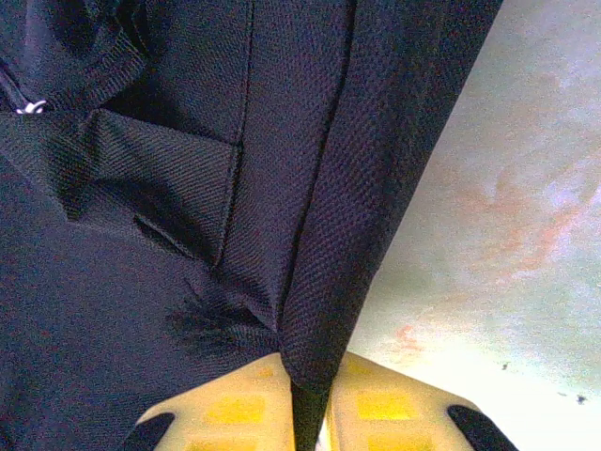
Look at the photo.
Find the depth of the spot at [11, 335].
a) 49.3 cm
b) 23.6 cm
b
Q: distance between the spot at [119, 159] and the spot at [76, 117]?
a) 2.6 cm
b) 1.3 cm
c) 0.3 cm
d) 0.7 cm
a
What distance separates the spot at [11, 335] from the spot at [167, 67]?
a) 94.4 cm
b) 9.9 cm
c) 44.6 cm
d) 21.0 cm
d
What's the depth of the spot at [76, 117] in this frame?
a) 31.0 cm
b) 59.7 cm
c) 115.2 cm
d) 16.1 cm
d
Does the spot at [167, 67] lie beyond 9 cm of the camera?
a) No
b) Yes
b
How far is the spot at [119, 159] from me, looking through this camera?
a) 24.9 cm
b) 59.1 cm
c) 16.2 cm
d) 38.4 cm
c
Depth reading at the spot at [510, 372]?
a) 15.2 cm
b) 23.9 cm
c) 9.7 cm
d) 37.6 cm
c
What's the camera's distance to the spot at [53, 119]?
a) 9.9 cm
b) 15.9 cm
b
